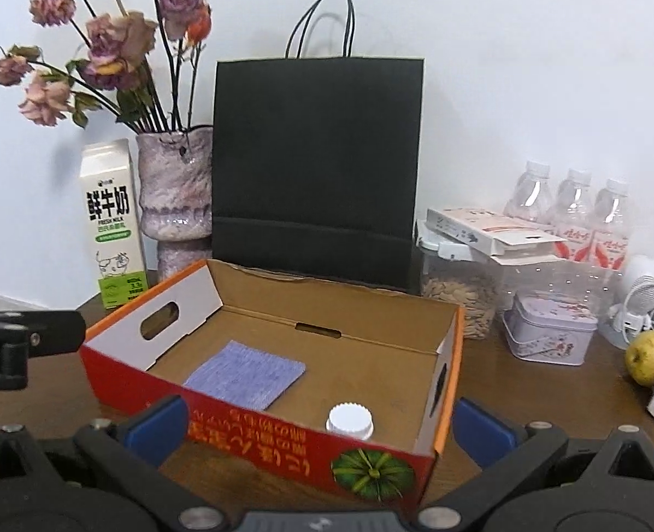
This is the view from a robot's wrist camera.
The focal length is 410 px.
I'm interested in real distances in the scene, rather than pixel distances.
### Please determine how far apart pixel (230,465) and pixel (289,409) are.
8.5 cm

### Work out how far pixel (230,465) is from the camera's viewpoint.
29.2 cm

### whats closer to the camera pixel (288,96) or pixel (84,265)
Pixel (288,96)

### What's the distance to pixel (593,263) from the camera position?
46.3 cm

### From the camera, how far is pixel (437,40)?
46.5 cm

### Is pixel (289,409) at less than 80 cm from the camera? True or false?
True

### i need the depth for pixel (363,51)
49.4 cm

### How long would a straight line from pixel (288,96) to pixel (363,51) be?
14.7 cm

